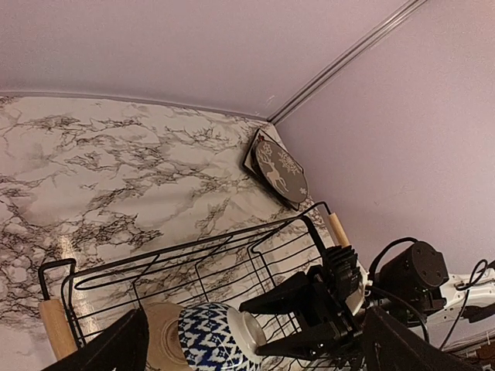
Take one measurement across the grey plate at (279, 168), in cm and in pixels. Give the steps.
Real size: about 21.2 cm
Edge pixels: (257, 145), (305, 198)
Size in pixels = sqrt((305 - 257)^2 + (198 - 145)^2) = 72 px
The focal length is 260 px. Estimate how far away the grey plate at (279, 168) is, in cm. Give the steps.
Depth = focal length * real size / size in pixels = 260 * 21.2 / 72 = 76.6 cm
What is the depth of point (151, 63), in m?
0.494
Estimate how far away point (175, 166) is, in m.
0.538
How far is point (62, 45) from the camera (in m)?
0.336
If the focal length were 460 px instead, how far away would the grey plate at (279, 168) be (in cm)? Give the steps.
Depth = focal length * real size / size in pixels = 460 * 21.2 / 72 = 135.4 cm
